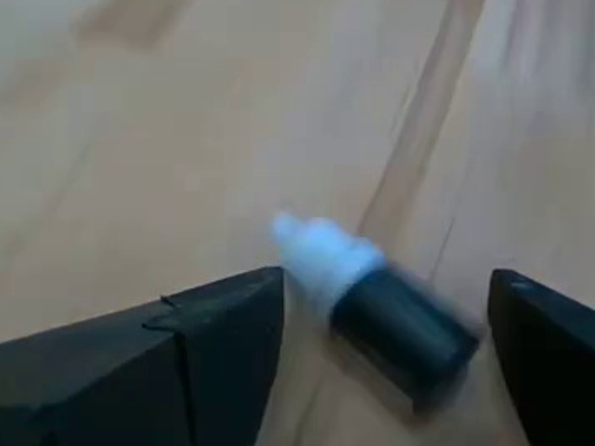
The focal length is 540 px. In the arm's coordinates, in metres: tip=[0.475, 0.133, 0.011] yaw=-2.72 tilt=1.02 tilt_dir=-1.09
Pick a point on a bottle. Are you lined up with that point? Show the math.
Bottle: at (375, 305)
Spot straight below the gripper: (397, 292)
Gap right in the image ≈ -0.005 m
Gap up in the image ≈ -0.006 m
Image right, in the arm's axes = (cos(yaw), sin(yaw)) = (cos(-2.72), sin(-2.72)) = (-0.912, -0.409)
Image up, in the arm's axes = (-sin(yaw), cos(yaw)) = (0.409, -0.912)
Move = gap right × image right + gap up × image up = -0.005 × (-0.912, -0.409) + (-0.006) × (0.409, -0.912) = (0.002, 0.008) m
Goal = tip + move = (0.475, 0.133) + (0.002, 0.008) = (0.477, 0.141) m
Length of the move = √(0.002² + 0.008²) = 0.008 m
Lined up (within 0.02 m)? 0.008 < 0.02, so yes
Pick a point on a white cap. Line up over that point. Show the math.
White cap: at (327, 257)
Spot straight below the gripper: (397, 292)
Gap right in the image ≈ -0.013 m
Gap up in the image ≈ 0.007 m
Image right, in the arm's axes = (cos(yaw), sin(yaw)) = (cos(-2.72), sin(-2.72)) = (-0.912, -0.409)
Image up, in the arm's axes = (-sin(yaw), cos(yaw)) = (0.409, -0.912)
Move = gap right × image right + gap up × image up = -0.013 × (-0.912, -0.409) + 0.007 × (0.409, -0.912) = (0.015, -0.001) m
Goal = tip + move = (0.475, 0.133) + (0.015, -0.001) = (0.490, 0.132) m
Length of the move = √(0.015² + (-0.001)²) = 0.015 m
Lined up before the move (within 0.02 m)? 0.015 < 0.02, so yes
